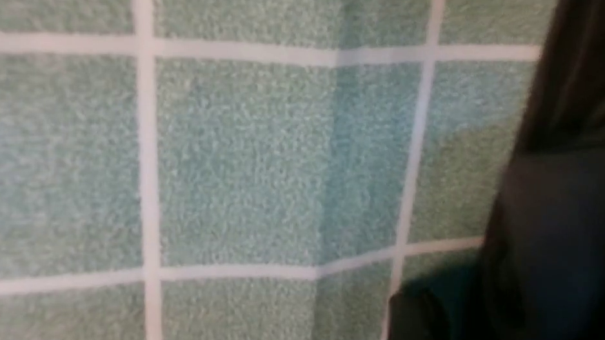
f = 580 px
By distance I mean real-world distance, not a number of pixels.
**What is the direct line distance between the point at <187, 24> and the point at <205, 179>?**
2.5 centimetres

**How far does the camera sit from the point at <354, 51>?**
9.5 centimetres

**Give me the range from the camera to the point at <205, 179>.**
9.7 centimetres

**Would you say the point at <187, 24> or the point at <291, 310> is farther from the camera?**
the point at <291, 310>

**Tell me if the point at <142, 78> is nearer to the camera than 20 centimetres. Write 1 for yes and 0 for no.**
1

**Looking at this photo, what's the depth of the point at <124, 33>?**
8.5 centimetres

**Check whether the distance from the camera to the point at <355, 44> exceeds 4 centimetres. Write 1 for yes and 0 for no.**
1

